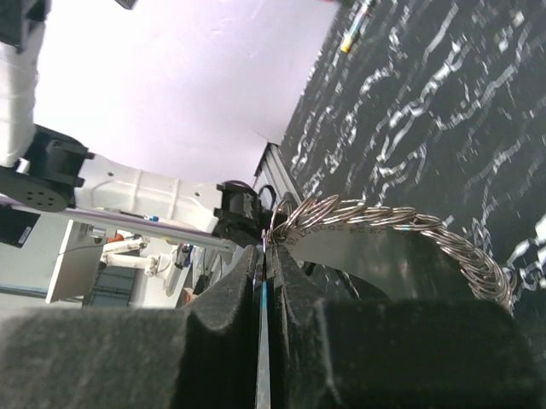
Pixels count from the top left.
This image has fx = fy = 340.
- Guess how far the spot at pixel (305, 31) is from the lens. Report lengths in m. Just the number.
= 0.688
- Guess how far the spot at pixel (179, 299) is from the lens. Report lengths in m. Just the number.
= 1.435
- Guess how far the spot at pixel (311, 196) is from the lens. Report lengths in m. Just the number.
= 0.560
